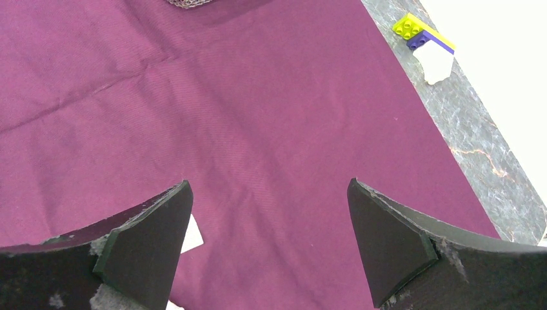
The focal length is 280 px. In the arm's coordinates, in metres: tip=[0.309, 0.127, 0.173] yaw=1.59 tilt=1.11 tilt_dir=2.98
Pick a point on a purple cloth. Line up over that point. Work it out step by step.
Purple cloth: at (244, 96)
Where the gripper would land: (218, 198)
Gap right in the picture ≈ 0.025 m
Gap up in the picture ≈ 0.118 m
Picture right, in the arm's axes = (cos(yaw), sin(yaw)) = (cos(1.59), sin(1.59)) = (-0.019, 1.000)
Picture up, in the arm's axes = (-sin(yaw), cos(yaw)) = (-1.000, -0.019)
Move = gap right × picture right + gap up × picture up = 0.025 × (-0.019, 1.000) + 0.118 × (-1.000, -0.019) = (-0.118, 0.023) m
Target = tip + move = (0.309, 0.127) + (-0.118, 0.023) = (0.191, 0.150) m
Length of the move = √((-0.118)² + 0.023²) = 0.120 m
Lined up before moving (within 0.02 m)? 0.120 ≥ 0.02, so no
